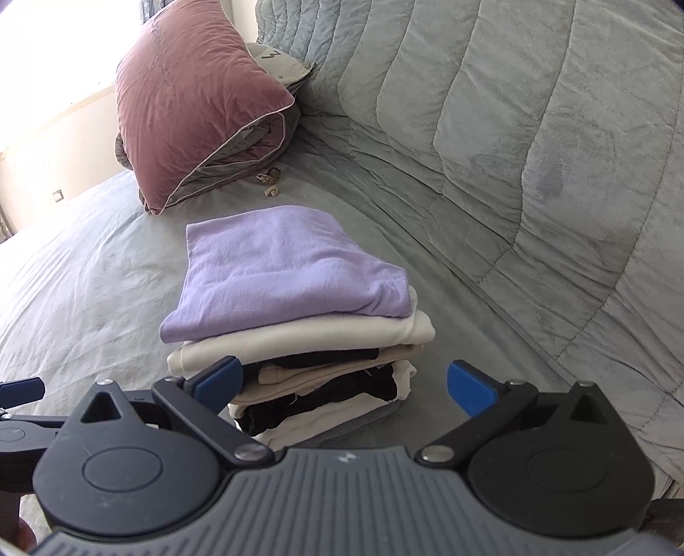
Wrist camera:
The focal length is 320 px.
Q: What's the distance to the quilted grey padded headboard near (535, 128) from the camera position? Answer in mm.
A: about 259 mm
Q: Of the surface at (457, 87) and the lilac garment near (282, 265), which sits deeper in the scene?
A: the surface at (457, 87)
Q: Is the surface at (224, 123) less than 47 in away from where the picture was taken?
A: yes
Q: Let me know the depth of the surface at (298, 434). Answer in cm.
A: about 26.2 cm
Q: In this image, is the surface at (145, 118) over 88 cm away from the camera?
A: no
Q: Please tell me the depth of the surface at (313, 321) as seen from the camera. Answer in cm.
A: about 20.1 cm
